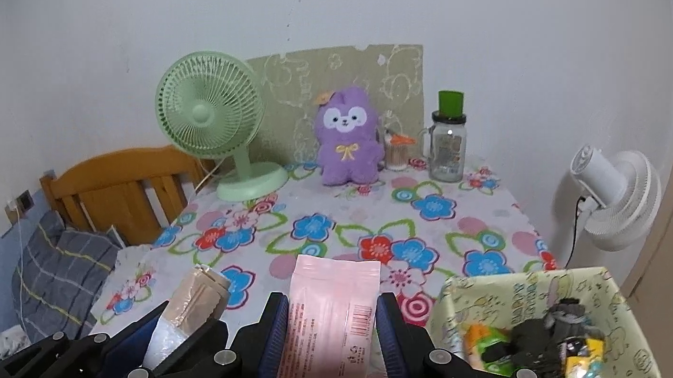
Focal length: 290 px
<question>What's the minimum gripper opening that fits around the purple plush toy @ (x=347, y=136)?
A: 0.126 m B: 0.059 m C: 0.267 m</question>
<answer>A</answer>
<question>If you stretched a string from the table @ (x=491, y=211) straight to the green fan @ (x=210, y=110), how long would it be?
A: 0.288 m B: 0.535 m</question>
<answer>B</answer>
<question>Find which of the patterned olive board @ (x=285, y=76) and the wooden headboard @ (x=119, y=186) lies farther from the camera.
A: the wooden headboard B: the patterned olive board</question>
<answer>A</answer>
<question>the flat pink packet @ (x=328, y=330) vs the green fan @ (x=210, y=110), which is further away
A: the flat pink packet B: the green fan</question>
<answer>B</answer>
<question>What depth would a depth sensor at the camera report for the green cap @ (x=451, y=104)?
A: 0.496 m B: 0.260 m</question>
<answer>A</answer>
